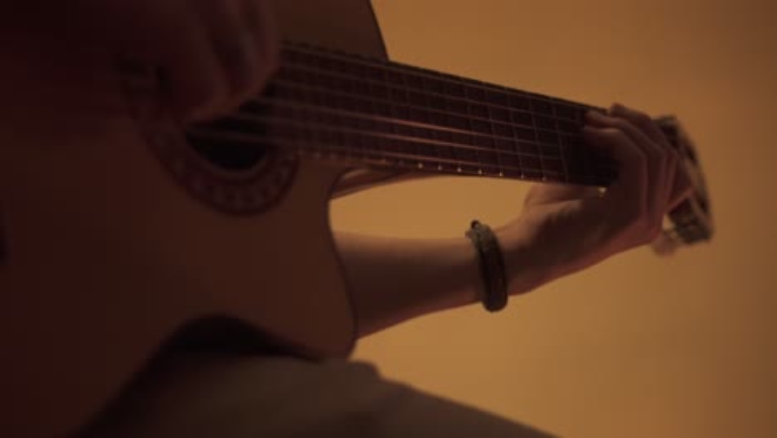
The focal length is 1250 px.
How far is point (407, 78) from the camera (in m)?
0.87
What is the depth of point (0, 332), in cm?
64.3
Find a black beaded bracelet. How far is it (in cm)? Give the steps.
Location: (490, 266)
Opposite edges: (477, 221), (500, 309)
Span in pixels = sqrt((500 - 477)^2 + (309 - 221)^2) = 91 px
Real span: about 7.4 cm
Distance from the camera = focal length * real span / span in pixels = 1250 * 7.4 / 91 = 101.6 cm
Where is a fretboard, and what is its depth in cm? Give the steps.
Location: (414, 120)
Opposite edges: (195, 126), (613, 166)
Span in pixels = sqrt((613 - 195)^2 + (166 - 126)^2) = 420 px
Real span: about 28.8 cm
Distance from the camera = focal length * real span / span in pixels = 1250 * 28.8 / 420 = 85.7 cm
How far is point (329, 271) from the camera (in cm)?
77.0
